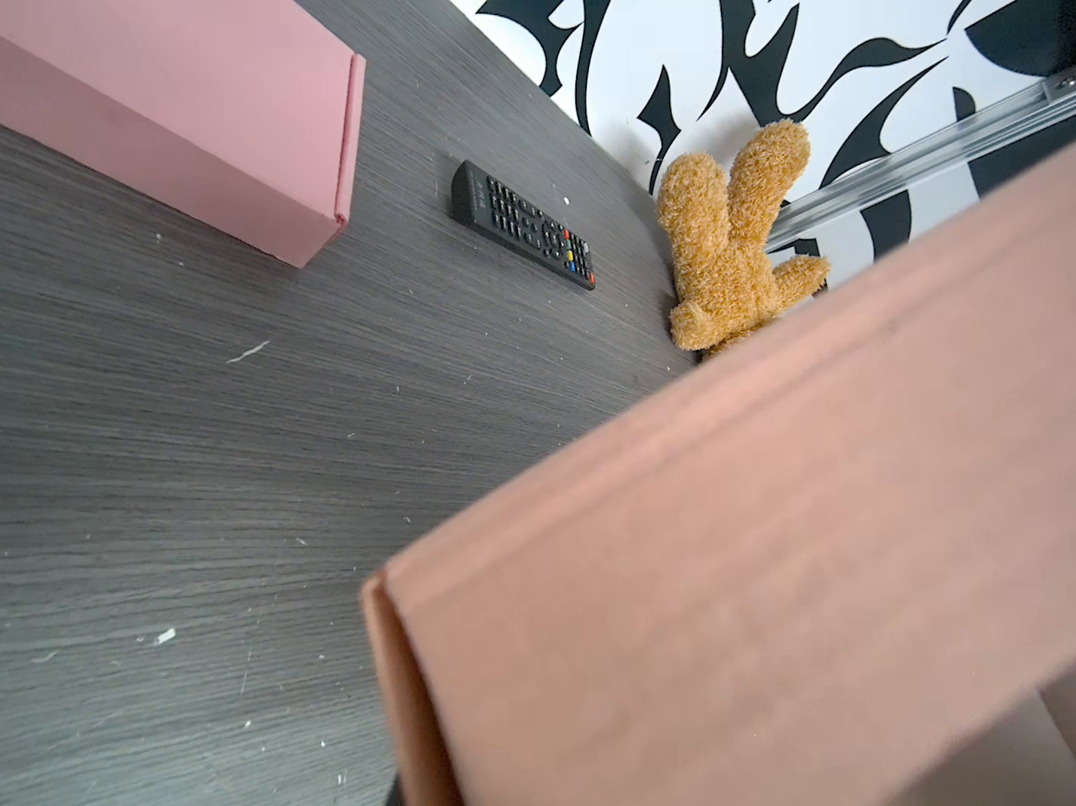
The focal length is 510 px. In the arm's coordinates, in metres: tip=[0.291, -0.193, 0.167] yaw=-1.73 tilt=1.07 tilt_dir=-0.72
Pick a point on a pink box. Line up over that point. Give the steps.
Pink box: at (201, 99)
Spot straight below the gripper: (197, 685)
Gap right in the picture ≈ -0.052 m
Gap up in the picture ≈ 0.203 m
Picture right, in the arm's axes = (cos(yaw), sin(yaw)) = (cos(-1.73), sin(-1.73)) = (-0.159, -0.987)
Picture up, in the arm's axes = (-sin(yaw), cos(yaw)) = (0.987, -0.159)
Move = gap right × picture right + gap up × picture up = -0.052 × (-0.159, -0.987) + 0.203 × (0.987, -0.159) = (0.209, 0.019) m
Target = tip + move = (0.291, -0.193) + (0.209, 0.019) = (0.500, -0.174) m
Distance to move = √(0.209² + 0.019²) = 0.210 m
Lined up before moving (within 0.02 m)? 0.210 ≥ 0.02, so no
